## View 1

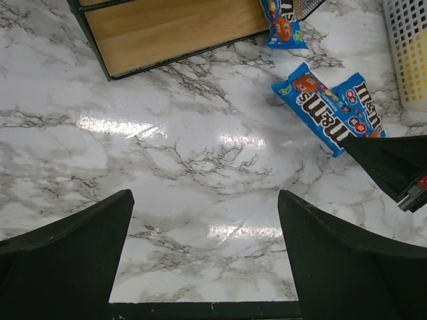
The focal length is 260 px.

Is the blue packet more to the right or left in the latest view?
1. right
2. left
1

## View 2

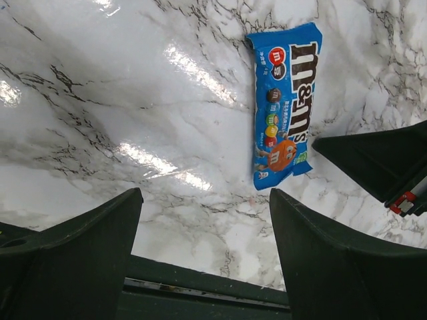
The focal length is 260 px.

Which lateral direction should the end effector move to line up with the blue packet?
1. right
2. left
1

